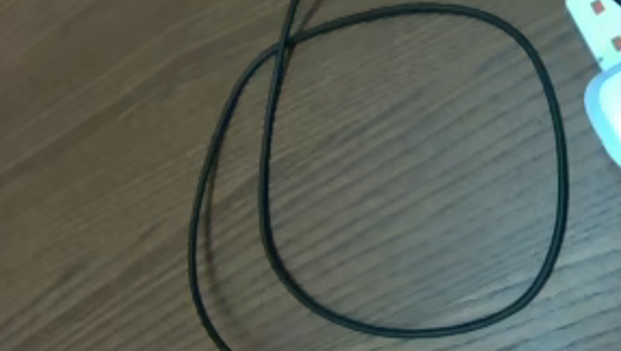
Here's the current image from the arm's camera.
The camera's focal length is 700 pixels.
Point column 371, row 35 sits 42.4 cm from the camera.
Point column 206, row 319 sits 40.9 cm from the camera.
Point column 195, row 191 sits 46.3 cm from the camera.
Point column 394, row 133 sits 40.4 cm from the camera.
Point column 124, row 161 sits 49.5 cm from the camera.
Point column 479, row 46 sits 39.0 cm from the camera.
